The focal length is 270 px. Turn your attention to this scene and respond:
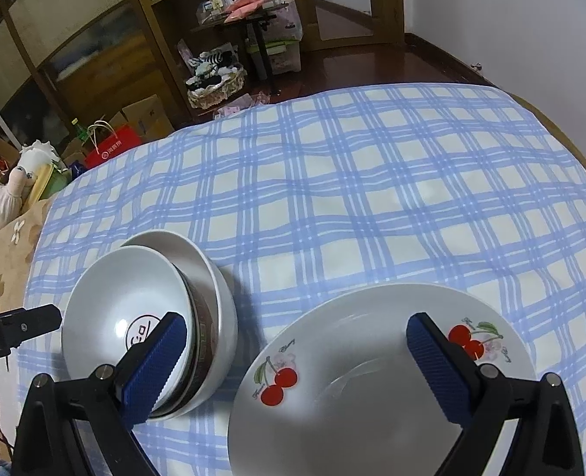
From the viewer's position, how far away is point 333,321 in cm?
14.7

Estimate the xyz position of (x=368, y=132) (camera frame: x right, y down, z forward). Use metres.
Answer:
(0.084, -0.118, 0.274)

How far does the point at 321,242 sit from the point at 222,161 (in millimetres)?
162

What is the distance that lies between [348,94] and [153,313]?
1.111ft

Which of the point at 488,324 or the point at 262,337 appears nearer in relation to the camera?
the point at 488,324

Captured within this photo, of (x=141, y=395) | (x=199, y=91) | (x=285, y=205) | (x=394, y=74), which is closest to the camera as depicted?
(x=141, y=395)

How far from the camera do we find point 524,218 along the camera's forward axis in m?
0.179

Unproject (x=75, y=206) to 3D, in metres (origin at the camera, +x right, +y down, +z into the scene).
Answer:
(-0.366, -0.054, 0.337)

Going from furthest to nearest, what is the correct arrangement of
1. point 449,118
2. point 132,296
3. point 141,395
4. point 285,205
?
point 449,118, point 285,205, point 132,296, point 141,395

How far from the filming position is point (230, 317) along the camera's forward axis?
150 millimetres

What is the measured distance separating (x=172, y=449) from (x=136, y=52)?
142.0 centimetres

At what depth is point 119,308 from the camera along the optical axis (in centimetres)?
17.2

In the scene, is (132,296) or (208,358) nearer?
(208,358)

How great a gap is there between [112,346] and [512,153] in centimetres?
43.7

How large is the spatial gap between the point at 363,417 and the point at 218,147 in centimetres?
31.1

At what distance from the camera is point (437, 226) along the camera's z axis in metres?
0.198

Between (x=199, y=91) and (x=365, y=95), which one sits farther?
(x=199, y=91)

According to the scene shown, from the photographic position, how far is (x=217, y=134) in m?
0.328

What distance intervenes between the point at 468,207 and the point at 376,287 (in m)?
0.135

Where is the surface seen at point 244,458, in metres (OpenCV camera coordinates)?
(-0.029, 0.130, 0.115)

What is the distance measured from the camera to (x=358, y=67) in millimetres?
1320

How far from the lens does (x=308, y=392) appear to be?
0.485 feet

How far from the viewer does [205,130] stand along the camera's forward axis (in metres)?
0.339
